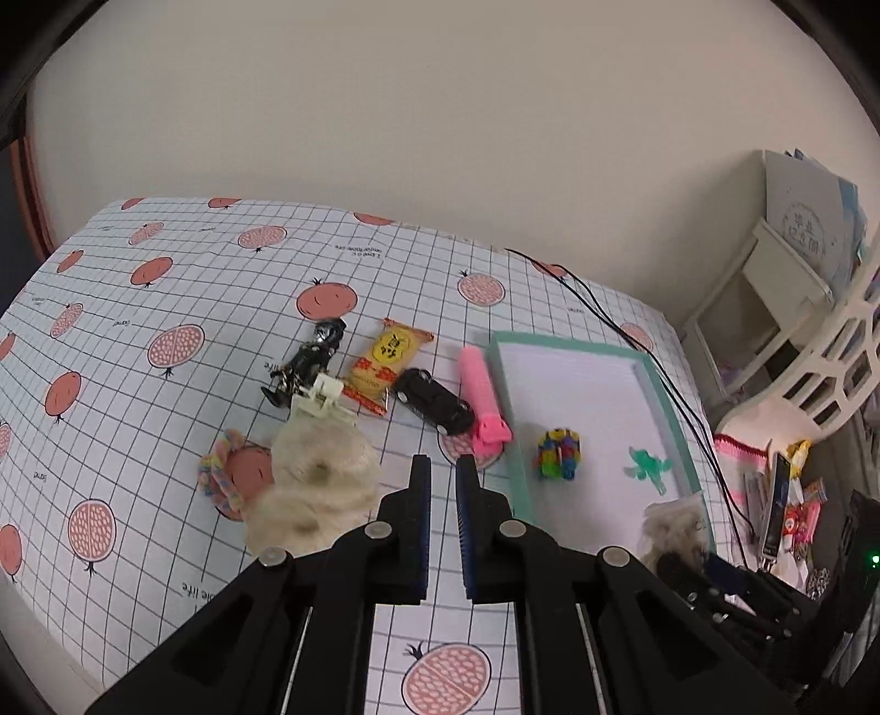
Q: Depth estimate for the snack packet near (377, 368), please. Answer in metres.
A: 0.290 m
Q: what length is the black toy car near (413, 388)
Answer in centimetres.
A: 7.5 cm
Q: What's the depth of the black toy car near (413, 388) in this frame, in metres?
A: 0.285 m
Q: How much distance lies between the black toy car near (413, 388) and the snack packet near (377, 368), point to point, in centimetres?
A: 3.6 cm
